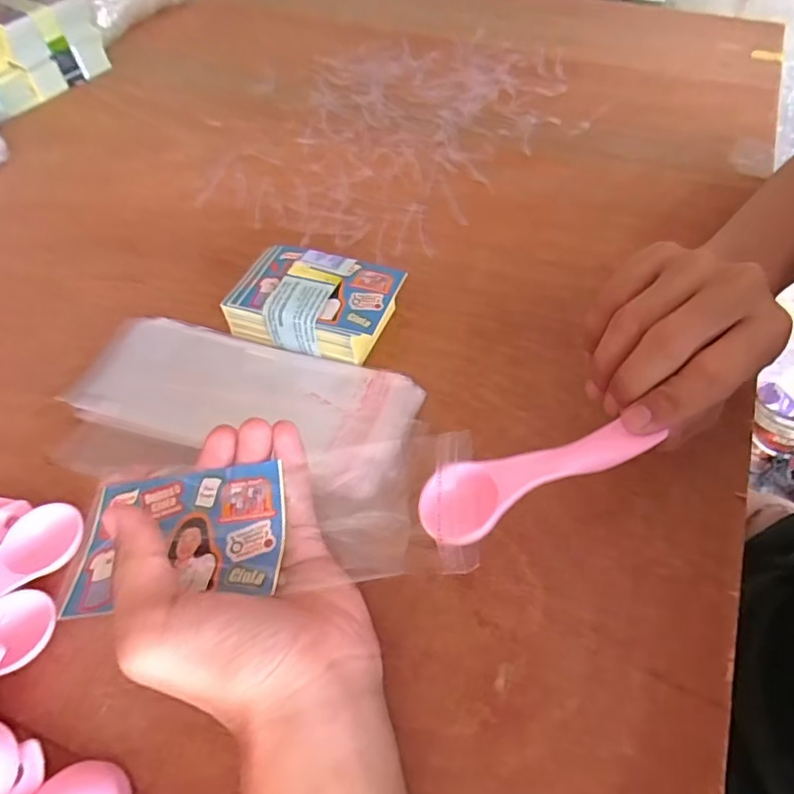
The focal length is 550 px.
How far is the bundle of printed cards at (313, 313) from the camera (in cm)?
36.1
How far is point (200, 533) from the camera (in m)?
0.234
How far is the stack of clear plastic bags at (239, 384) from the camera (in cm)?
33.2
